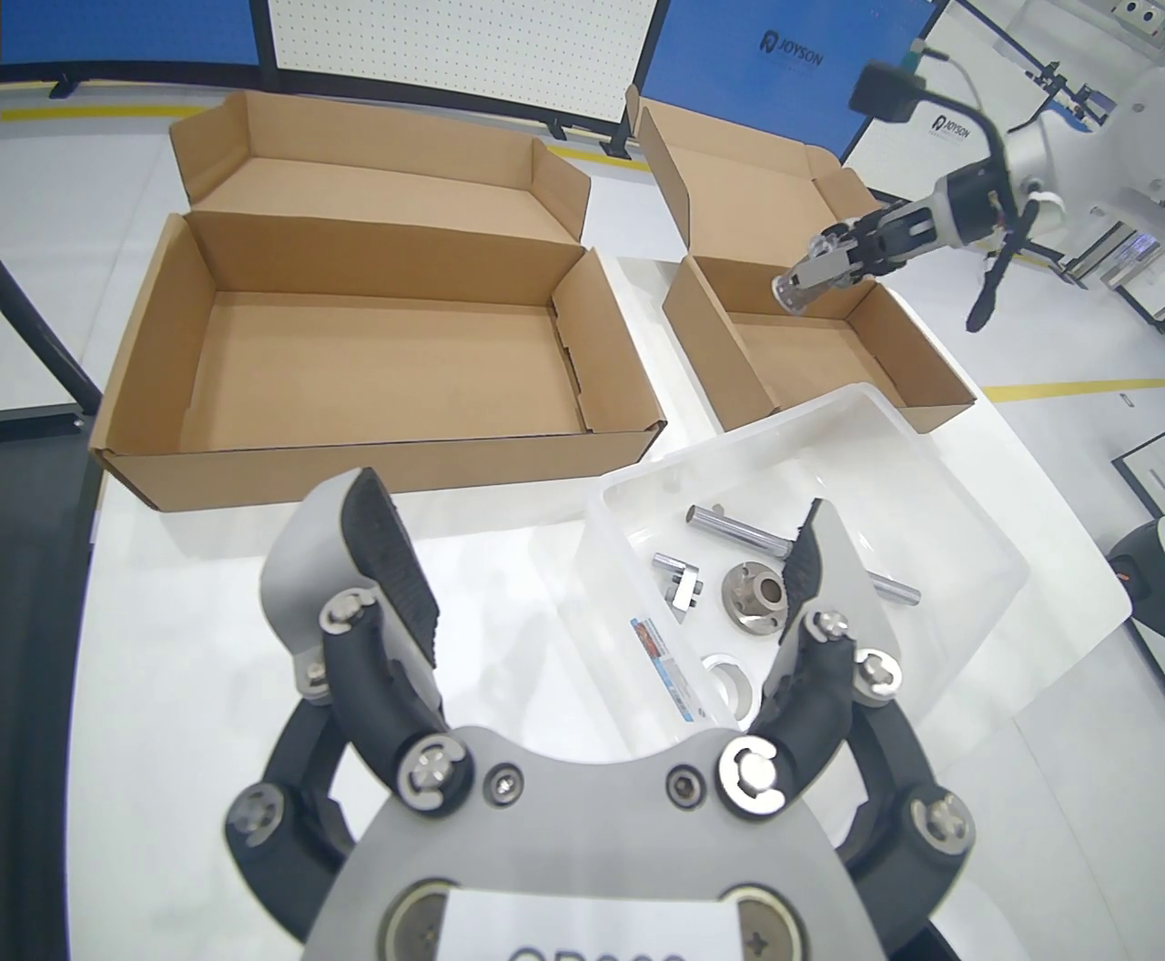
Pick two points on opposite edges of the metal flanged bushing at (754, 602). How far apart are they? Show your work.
Actual span ≈ 5.4 cm
Edges: (745, 563), (763, 634)
Apparent span = √((763 - 745)² + (634 - 563)²) = 73 px
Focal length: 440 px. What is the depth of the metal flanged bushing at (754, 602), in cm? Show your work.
Depth = focal length × actual span / apparent span = 440 × 5.4 / 73 = 32.5 cm
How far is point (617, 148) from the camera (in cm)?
184.4
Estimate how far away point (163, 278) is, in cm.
26.9
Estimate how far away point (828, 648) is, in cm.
7.7
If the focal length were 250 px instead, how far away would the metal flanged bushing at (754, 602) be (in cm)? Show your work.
Depth = focal length × actual span / apparent span = 250 × 5.4 / 73 = 18.5 cm
